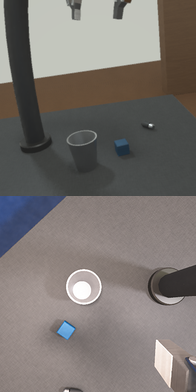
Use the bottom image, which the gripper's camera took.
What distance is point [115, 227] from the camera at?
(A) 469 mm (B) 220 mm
A
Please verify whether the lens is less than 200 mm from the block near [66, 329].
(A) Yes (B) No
B
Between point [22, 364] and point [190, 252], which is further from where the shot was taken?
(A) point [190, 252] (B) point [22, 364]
A
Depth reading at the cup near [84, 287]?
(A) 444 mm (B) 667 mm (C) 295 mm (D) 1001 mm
A
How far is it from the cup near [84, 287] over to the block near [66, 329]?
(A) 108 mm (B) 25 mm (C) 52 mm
A
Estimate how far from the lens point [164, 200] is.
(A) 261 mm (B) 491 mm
B
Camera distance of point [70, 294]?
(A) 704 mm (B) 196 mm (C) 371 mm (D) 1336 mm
C
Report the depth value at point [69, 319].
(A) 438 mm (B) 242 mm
A
